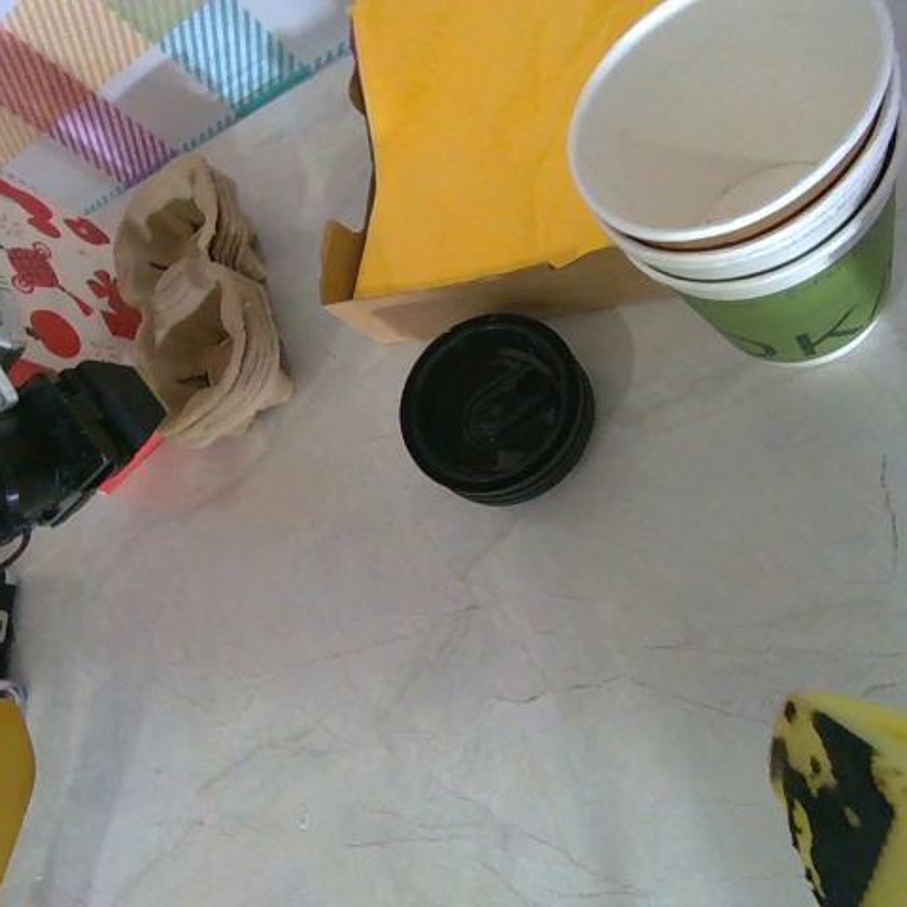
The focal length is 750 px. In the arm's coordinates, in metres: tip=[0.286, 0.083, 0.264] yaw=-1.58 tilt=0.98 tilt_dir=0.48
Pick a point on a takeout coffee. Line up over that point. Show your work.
Takeout coffee: pixel (737, 171)
Going straight down, the gripper lands at: (781, 734)
Error right in the image ≈ 0.034 m, ignoring height (the point only appears left of the landing spot because of the viewpoint)
Error up in the image ≈ 0.203 m
Image right, in the arm's axes = (cos(yaw), sin(yaw)) = (cos(-1.58), sin(-1.58)) = (-0.009, -1.000)
Image up, in the arm's axes = (-sin(yaw), cos(yaw)) = (1.000, -0.009)
Move = error right × image right + error up × image up = 0.034 × (-0.009, -1.000) + 0.203 × (1.000, -0.009) = (0.203, -0.036) m
Goal = tip + move = (0.286, 0.083) + (0.203, -0.036) = (0.489, 0.047) m
Length of the move = √(0.203² + (-0.036)²) = 0.206 m
Lined up before the move (within 0.02 m)? 0.206 ≥ 0.02, so no
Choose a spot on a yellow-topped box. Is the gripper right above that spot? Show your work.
Yellow-topped box: pixel (482, 135)
Going straight down, the gripper lands at: (781, 734)
Error right in the image ≈ -0.086 m
Error up in the image ≈ 0.311 m
Image right, in the arm's axes = (cos(yaw), sin(yaw)) = (cos(-1.58), sin(-1.58)) = (-0.009, -1.000)
Image up, in the arm's axes = (-sin(yaw), cos(yaw)) = (1.000, -0.009)
Move = error right × image right + error up × image up = -0.086 × (-0.009, -1.000) + 0.311 × (1.000, -0.009) = (0.312, 0.083) m
Goal = tip + move = (0.286, 0.083) + (0.312, 0.083) = (0.598, 0.166) m
Length of the move = √(0.312² + 0.083²) = 0.323 m
Lined up (within 0.02 m)? 0.323 ≥ 0.02, so no
